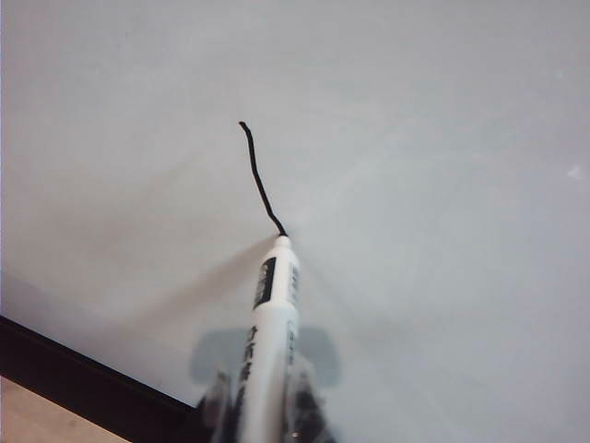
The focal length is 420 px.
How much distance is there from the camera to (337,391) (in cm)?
22.7

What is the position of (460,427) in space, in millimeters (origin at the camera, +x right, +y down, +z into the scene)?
(79, 103, 209)

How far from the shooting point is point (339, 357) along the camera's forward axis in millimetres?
217

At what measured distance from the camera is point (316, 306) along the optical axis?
0.211 meters

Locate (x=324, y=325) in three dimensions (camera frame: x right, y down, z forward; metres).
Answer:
(0.013, 0.053, 0.212)

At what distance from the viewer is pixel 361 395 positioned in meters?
0.223

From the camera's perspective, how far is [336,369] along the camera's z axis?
0.724 feet

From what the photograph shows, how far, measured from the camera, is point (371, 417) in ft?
0.744

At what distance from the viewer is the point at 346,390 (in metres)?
0.226

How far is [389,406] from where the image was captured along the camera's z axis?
21.9cm

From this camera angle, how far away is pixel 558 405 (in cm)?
19.2

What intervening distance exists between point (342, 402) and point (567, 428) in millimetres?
107

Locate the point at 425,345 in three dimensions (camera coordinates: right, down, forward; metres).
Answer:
(0.060, 0.060, 0.201)
